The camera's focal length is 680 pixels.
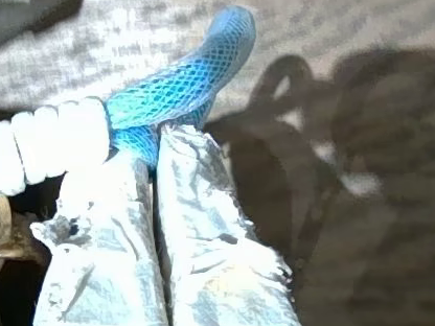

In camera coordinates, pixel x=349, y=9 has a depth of 27.4cm.
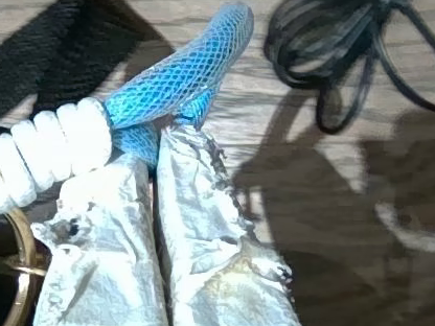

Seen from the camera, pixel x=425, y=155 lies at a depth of 27.1cm.
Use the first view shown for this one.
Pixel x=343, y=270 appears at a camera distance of 27.7cm.
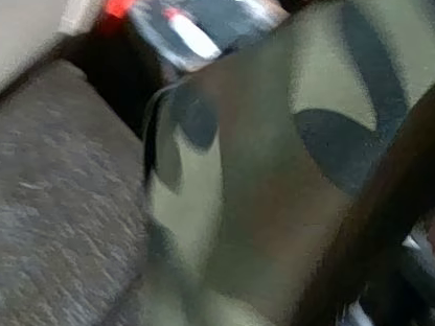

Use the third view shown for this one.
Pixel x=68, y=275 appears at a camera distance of 72.7cm.
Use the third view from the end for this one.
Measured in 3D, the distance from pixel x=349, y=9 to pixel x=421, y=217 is 8.4cm.
